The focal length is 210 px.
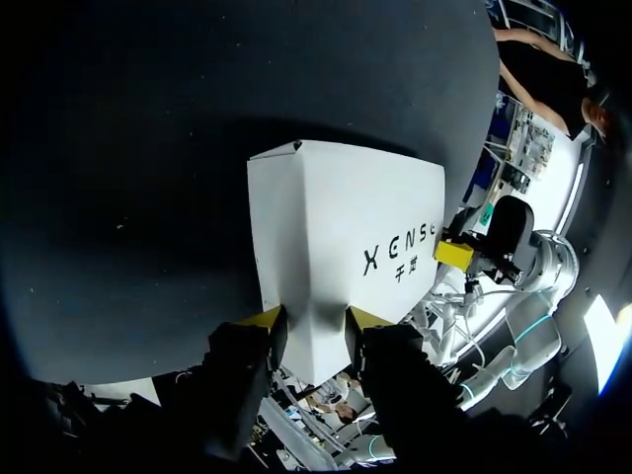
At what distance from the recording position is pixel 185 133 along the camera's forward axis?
0.072 meters

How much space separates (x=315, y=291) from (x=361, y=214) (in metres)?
0.042

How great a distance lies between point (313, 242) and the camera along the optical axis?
0.272ft

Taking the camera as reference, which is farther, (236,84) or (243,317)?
(243,317)

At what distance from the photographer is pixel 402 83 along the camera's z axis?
0.431ft

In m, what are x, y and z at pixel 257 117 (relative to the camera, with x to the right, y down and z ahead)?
(-0.030, -0.057, 0.090)

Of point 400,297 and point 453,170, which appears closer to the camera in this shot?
point 400,297

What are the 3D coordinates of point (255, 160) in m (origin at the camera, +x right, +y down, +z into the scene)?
(-0.030, -0.035, 0.094)

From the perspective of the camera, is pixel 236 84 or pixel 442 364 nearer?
pixel 236 84

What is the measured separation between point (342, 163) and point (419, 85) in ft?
0.497

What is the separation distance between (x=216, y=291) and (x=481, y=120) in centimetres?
58.8

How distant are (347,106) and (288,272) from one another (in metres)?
0.108

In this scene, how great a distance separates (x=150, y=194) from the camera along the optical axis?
0.246ft

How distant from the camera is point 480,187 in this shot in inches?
124.03

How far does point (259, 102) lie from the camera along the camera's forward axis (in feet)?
0.280

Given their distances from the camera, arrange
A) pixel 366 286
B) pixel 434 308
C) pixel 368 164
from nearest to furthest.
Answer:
pixel 368 164 < pixel 366 286 < pixel 434 308

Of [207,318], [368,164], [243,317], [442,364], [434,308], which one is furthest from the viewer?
[434,308]

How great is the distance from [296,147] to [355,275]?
0.223ft

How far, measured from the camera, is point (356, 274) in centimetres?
10.6

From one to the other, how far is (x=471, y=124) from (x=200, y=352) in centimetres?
55.3

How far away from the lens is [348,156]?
3.37 inches

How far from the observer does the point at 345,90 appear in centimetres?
10.9

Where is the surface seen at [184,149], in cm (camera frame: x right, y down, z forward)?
(-6.1, -3.8, 7.6)
